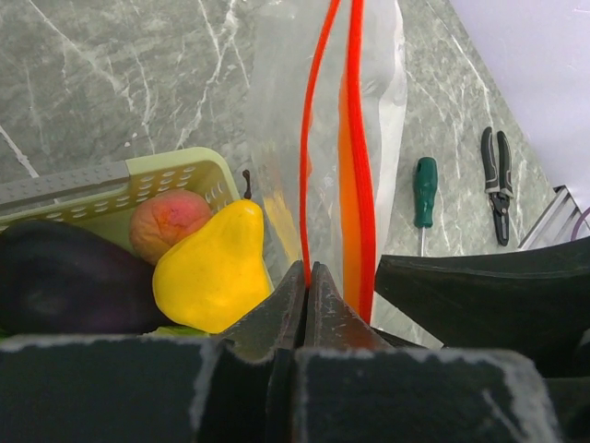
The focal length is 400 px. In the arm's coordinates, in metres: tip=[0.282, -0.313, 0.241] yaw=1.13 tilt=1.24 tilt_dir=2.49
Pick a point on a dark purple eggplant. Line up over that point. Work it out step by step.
Dark purple eggplant: pixel (57, 281)
Spot straight below the gripper: (225, 296)
Gap right in the picture ≈ -0.089 m
Gap up in the picture ≈ 0.006 m
Picture right, in the arm's axes = (cos(yaw), sin(yaw)) = (cos(1.13), sin(1.13)) = (0.427, 0.904)
Picture up, in the arm's axes = (-sin(yaw), cos(yaw)) = (-0.904, 0.427)
Move = gap right × picture right + gap up × picture up = -0.089 × (0.427, 0.904) + 0.006 × (-0.904, 0.427) = (-0.043, -0.078) m
Target = tip + move = (0.282, -0.313) + (-0.043, -0.078) = (0.239, -0.391) m
Length of the move = √((-0.043)² + (-0.078)²) = 0.089 m
Already lined up (within 0.02 m)? 0.089 ≥ 0.02, so no
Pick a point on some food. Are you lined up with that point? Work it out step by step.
Food: pixel (168, 217)
Spot straight below the gripper: (225, 296)
Gap right in the picture ≈ -0.032 m
Gap up in the picture ≈ 0.056 m
Picture right, in the arm's axes = (cos(yaw), sin(yaw)) = (cos(1.13), sin(1.13)) = (0.427, 0.904)
Picture up, in the arm's axes = (-sin(yaw), cos(yaw)) = (-0.904, 0.427)
Move = gap right × picture right + gap up × picture up = -0.032 × (0.427, 0.904) + 0.056 × (-0.904, 0.427) = (-0.064, -0.005) m
Target = tip + move = (0.282, -0.313) + (-0.064, -0.005) = (0.218, -0.318) m
Length of the move = √((-0.064)² + (-0.005)²) = 0.064 m
Lined up (within 0.02 m)? 0.064 ≥ 0.02, so no
